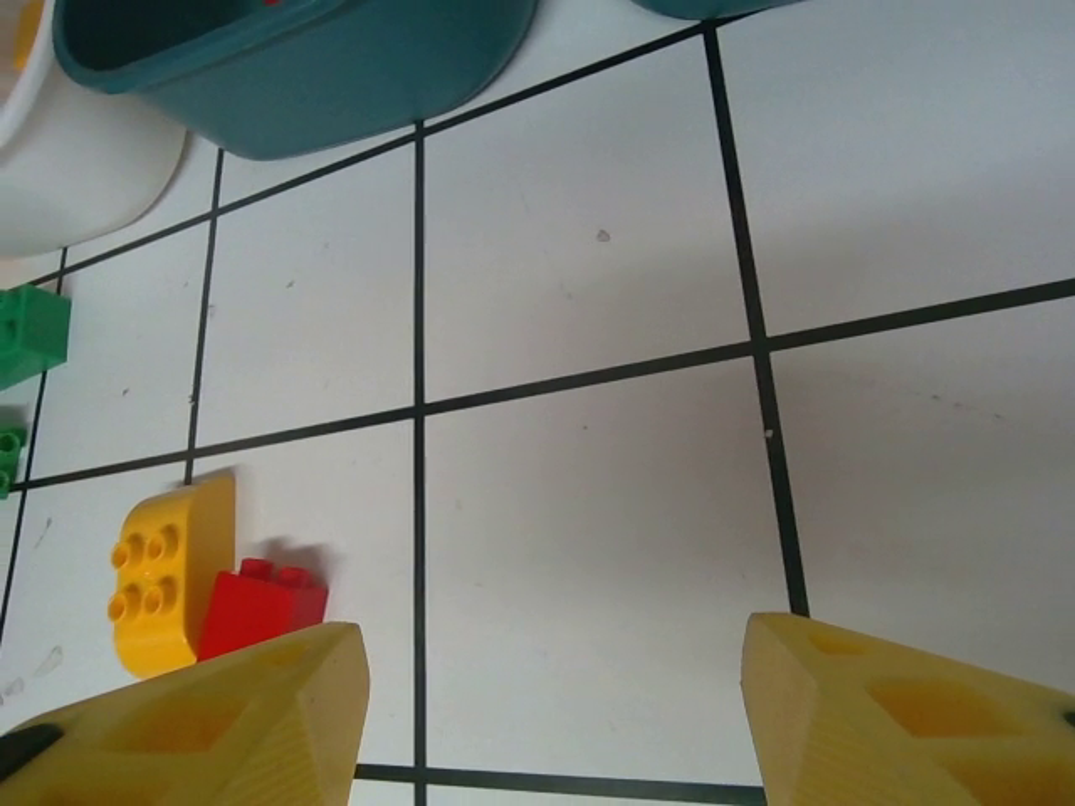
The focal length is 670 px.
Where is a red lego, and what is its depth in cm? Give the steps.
Position in the image: (261, 605)
Edges: (207, 616), (317, 579)
Apparent span = √((317 - 207)² + (616 - 579)²) = 116 px
Physical span ≈ 3.4 cm
Depth = focal length · physical span / apparent span = 670 · 3.4 / 116 = 19.6 cm
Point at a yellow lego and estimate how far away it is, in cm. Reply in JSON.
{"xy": [168, 571], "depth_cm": 20.3}
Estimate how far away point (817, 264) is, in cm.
16.2
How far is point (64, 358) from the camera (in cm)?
28.7
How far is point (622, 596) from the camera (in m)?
0.162
